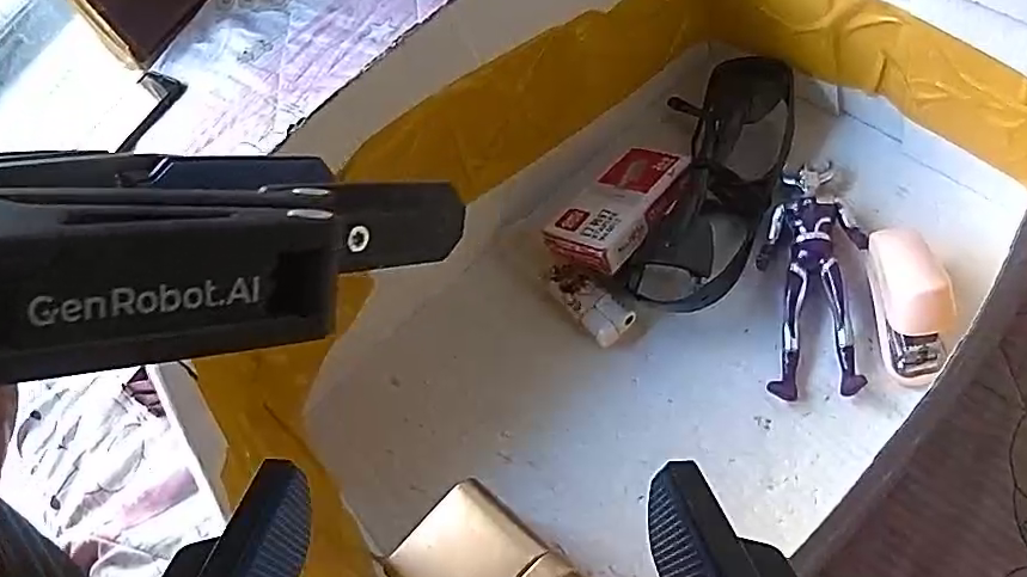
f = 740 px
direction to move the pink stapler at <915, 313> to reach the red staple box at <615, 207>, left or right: left
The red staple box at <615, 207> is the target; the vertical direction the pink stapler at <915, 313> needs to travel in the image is up.
